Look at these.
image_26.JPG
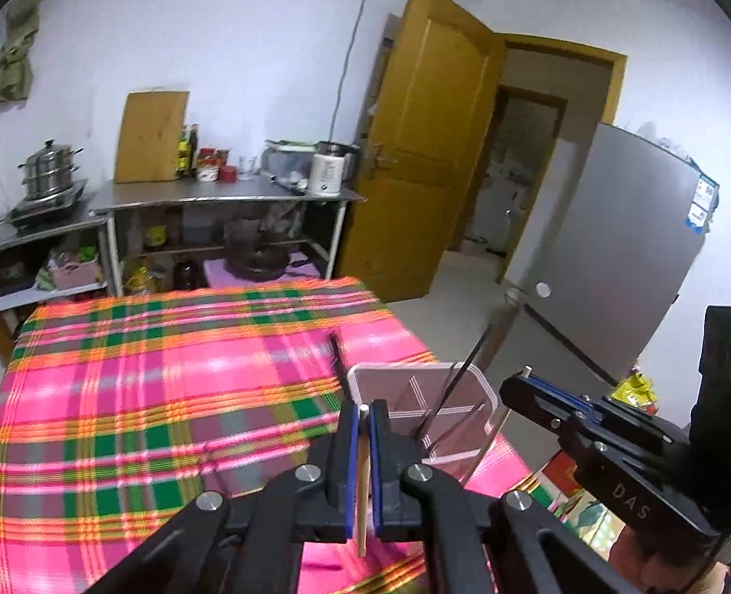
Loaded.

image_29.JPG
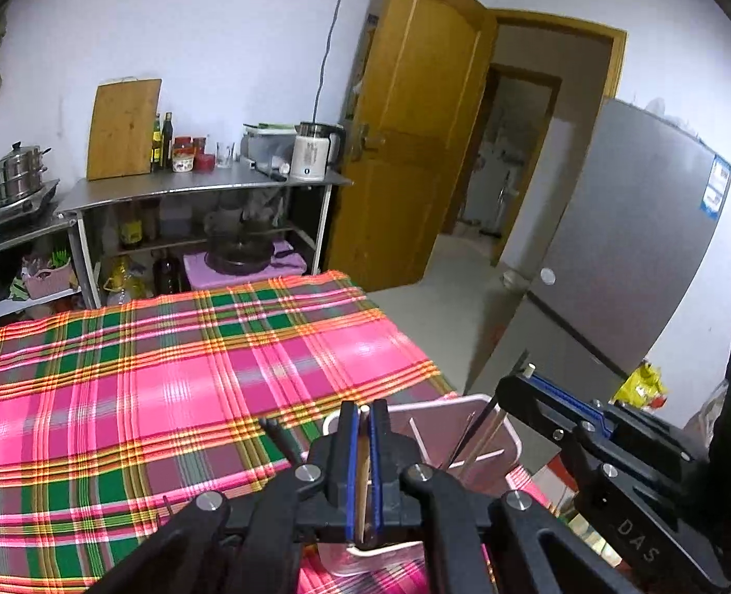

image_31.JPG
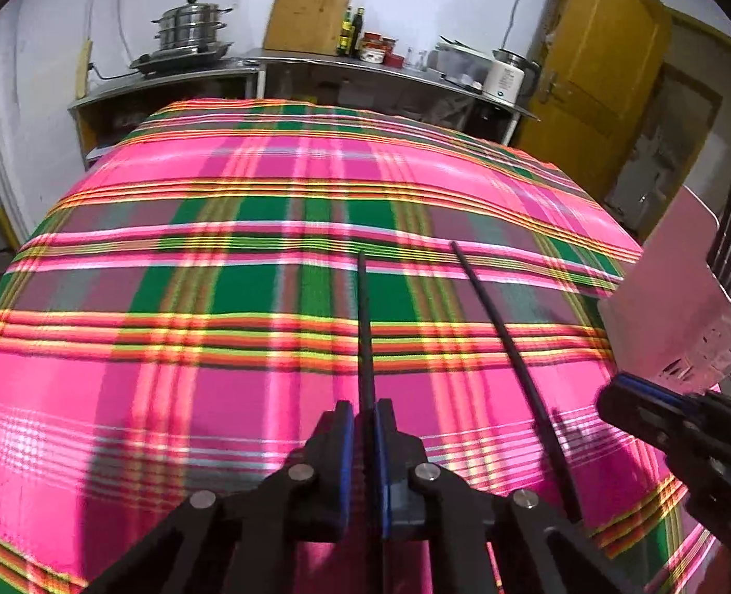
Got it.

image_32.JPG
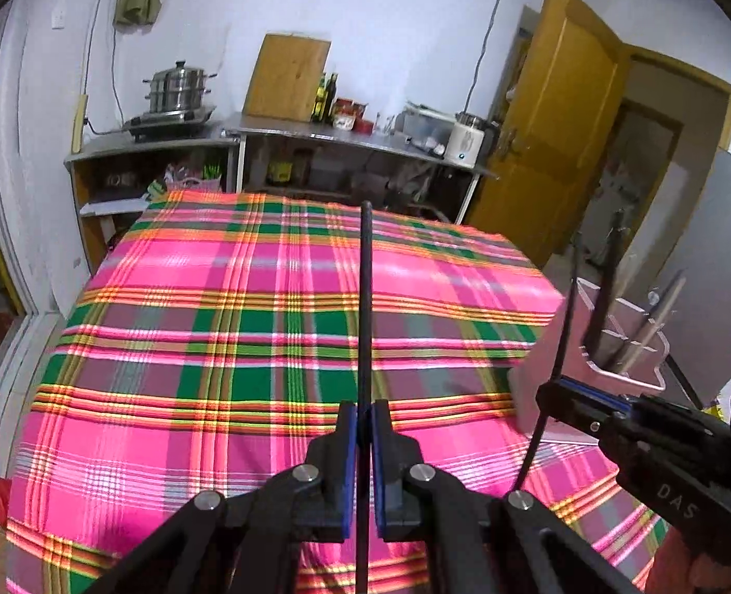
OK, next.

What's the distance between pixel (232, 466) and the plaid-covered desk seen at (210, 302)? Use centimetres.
18.2 centimetres
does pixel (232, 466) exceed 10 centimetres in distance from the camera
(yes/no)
Yes
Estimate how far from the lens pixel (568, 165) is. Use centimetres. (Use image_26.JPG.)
220.3 centimetres
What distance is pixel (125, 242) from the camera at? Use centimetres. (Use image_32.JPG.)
36.4 centimetres
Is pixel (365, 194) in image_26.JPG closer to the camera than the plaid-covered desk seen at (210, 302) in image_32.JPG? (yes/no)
No
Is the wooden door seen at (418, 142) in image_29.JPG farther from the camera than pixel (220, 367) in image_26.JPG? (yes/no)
Yes
